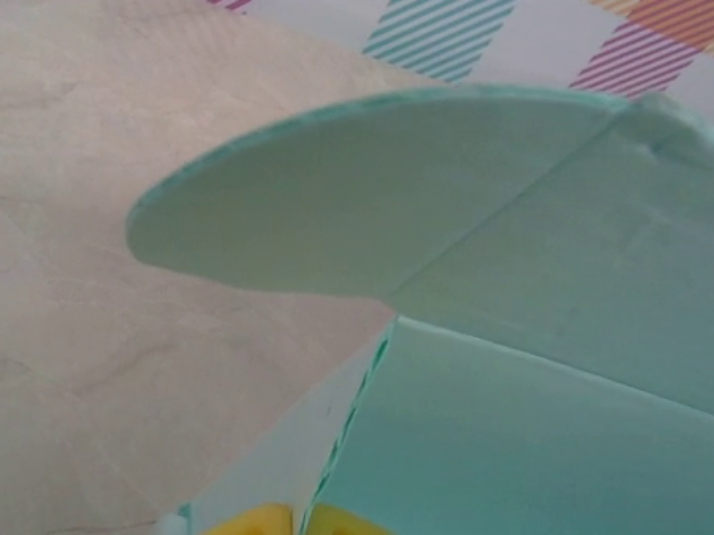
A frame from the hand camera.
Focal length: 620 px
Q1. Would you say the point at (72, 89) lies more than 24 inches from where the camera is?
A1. Nope

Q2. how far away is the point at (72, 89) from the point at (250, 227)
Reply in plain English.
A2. roughly 10.0 inches

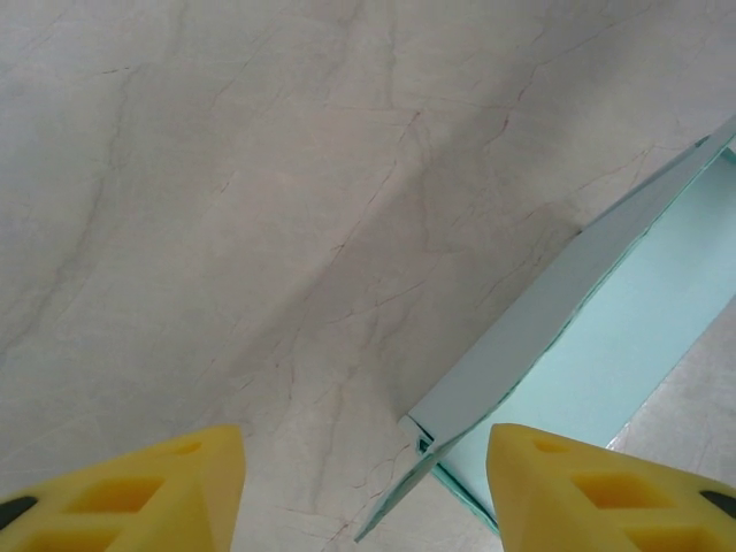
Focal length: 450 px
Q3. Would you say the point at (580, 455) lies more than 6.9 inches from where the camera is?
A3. Nope

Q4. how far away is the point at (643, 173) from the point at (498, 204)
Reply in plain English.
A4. roughly 3.5 inches

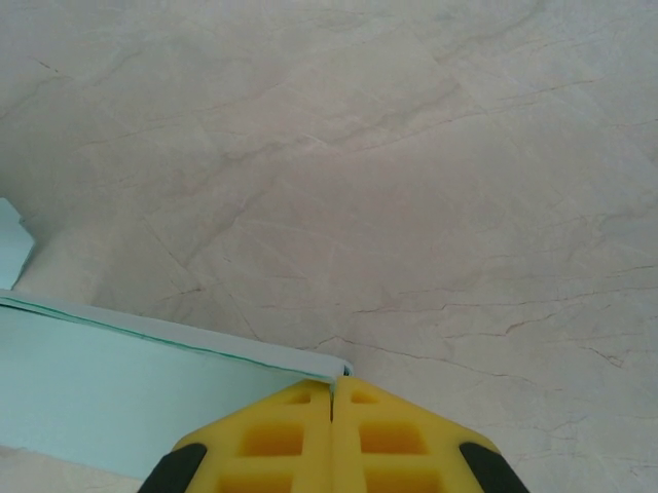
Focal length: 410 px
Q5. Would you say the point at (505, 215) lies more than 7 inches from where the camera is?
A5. Yep

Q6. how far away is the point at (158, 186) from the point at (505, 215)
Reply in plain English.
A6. roughly 8.2 inches

